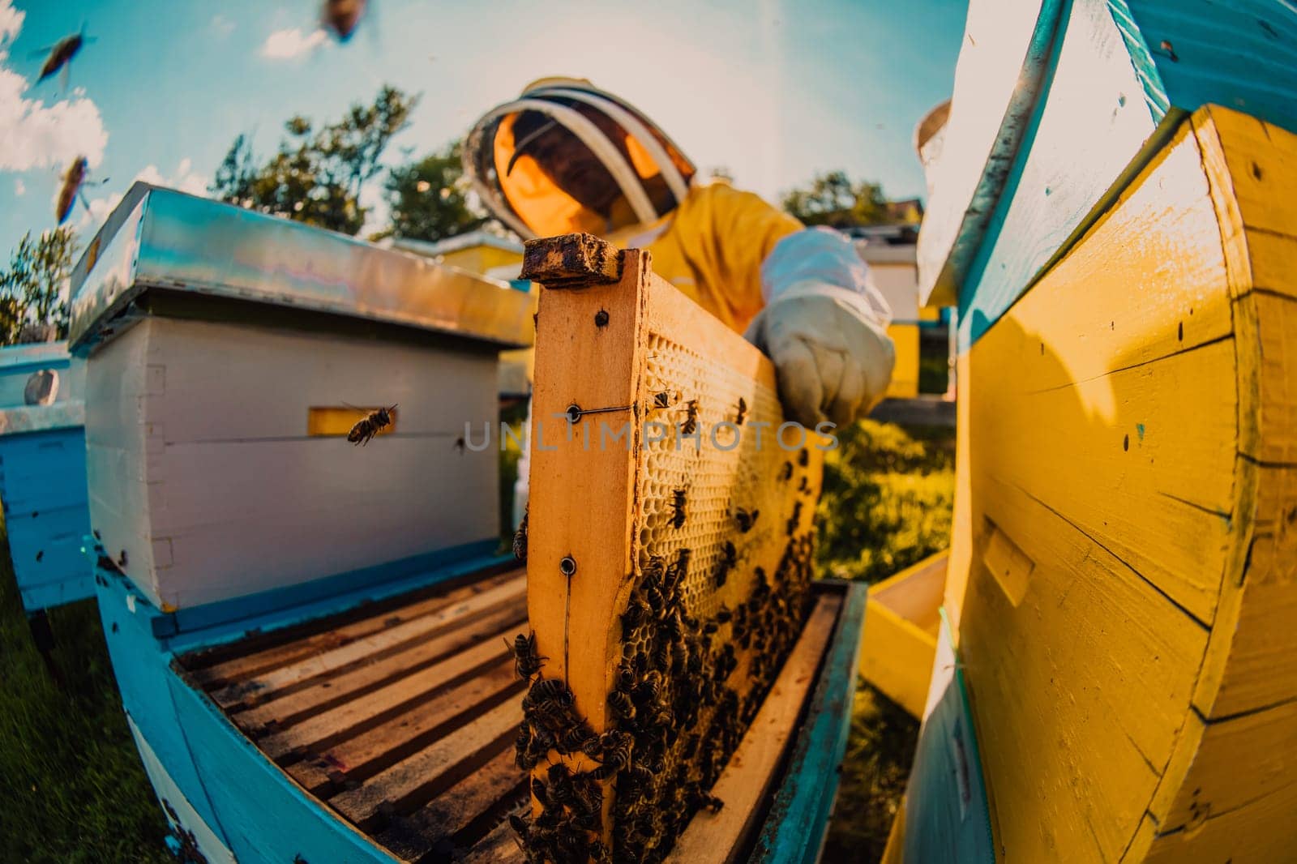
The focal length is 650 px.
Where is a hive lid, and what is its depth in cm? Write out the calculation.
Location: (276, 272)
Opposite edges: (88, 250), (528, 304)
Apparent size = √((528 - 88)² + (304 - 250)²) = 443 px
Physical size ≈ 44.9 cm
Depth = focal length × physical size / apparent size = 650 × 44.9 / 443 = 65.9 cm
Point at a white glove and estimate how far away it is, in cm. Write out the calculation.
Location: (825, 352)
Opposite edges: (784, 288), (866, 414)
Apparent size = √((866 - 784)² + (414 - 288)²) = 150 px
Physical size ≈ 14.8 cm
Depth = focal length × physical size / apparent size = 650 × 14.8 / 150 = 64.1 cm
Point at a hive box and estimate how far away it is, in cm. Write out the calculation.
Location: (278, 402)
Opposite edges: (71, 340), (496, 468)
Apparent size = √((496 - 71)² + (468 - 340)²) = 444 px
Physical size ≈ 48.6 cm
Depth = focal length × physical size / apparent size = 650 × 48.6 / 444 = 71.1 cm
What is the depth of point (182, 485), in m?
0.649
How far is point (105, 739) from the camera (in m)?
0.763
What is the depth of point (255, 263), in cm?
63.9
